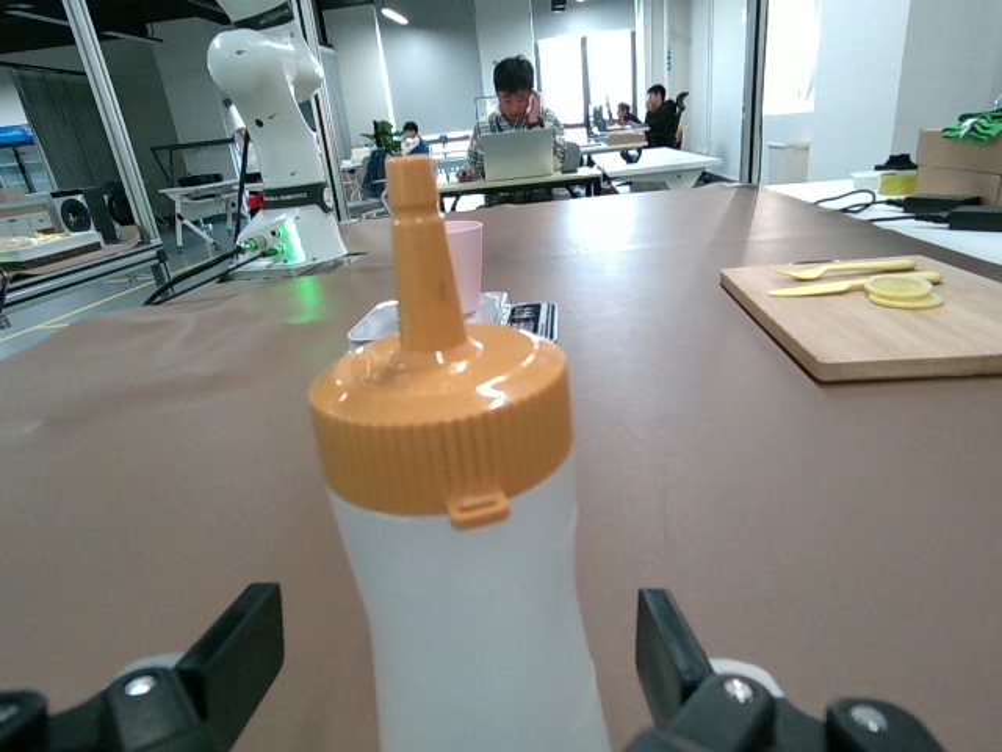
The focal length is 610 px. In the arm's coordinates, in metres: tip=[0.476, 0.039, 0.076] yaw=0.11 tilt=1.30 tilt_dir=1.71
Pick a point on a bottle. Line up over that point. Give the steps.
Bottle: pixel (457, 582)
Where the gripper would land: below the image
Offset right in the image ≈ 0.007 m
Offset up in the image ≈ -0.041 m, after correcting for the viewing angle (in raw pixels, the point is above the landing spot)
Image right, in the arm's axes = (cos(yaw), sin(yaw)) = (cos(0.11), sin(0.11)) = (0.994, 0.110)
Image up, in the arm's axes = (-sin(yaw), cos(yaw)) = (-0.110, 0.994)
Move = offset right · image right + offset up · image up = 0.007 · (0.994, 0.110) + (-0.041) · (-0.110, 0.994) = (0.011, -0.040) m
New position = tip + move = (0.476, 0.039) + (0.011, -0.040) = (0.487, -0.001) m
Length of the move = √(0.011² + (-0.040)²) = 0.041 m
Already lined up (within 0.02 m)? 0.041 ≥ 0.02, so no
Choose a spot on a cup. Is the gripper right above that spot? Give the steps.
Cup: pixel (467, 260)
Where the gripper would land: below the image
Offset right in the image ≈ -0.020 m
Offset up in the image ≈ 0.440 m
Image right, in the arm's axes = (cos(yaw), sin(yaw)) = (cos(0.11), sin(0.11)) = (0.994, 0.110)
Image up, in the arm's axes = (-sin(yaw), cos(yaw)) = (-0.110, 0.994)
Move = offset right · image right + offset up · image up = -0.020 · (0.994, 0.110) + 0.440 · (-0.110, 0.994) = (-0.068, 0.435) m
New position = tip + move = (0.476, 0.039) + (-0.068, 0.435) = (0.408, 0.474) m
Length of the move = √((-0.068)² + 0.435²) = 0.440 m
Lined up (within 0.02 m)? 0.440 ≥ 0.02, so no
